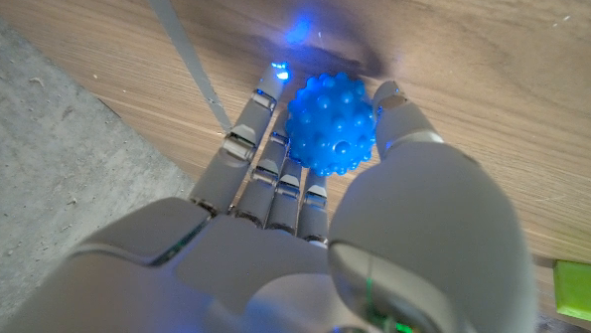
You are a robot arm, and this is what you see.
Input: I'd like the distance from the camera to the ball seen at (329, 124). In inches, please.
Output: 4.9
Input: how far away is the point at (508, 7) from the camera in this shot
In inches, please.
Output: 3.6
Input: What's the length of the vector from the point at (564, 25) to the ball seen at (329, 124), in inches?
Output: 4.0
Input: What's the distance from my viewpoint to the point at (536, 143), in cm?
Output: 14.1
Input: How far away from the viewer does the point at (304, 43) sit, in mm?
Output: 139
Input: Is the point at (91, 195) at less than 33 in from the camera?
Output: Yes.
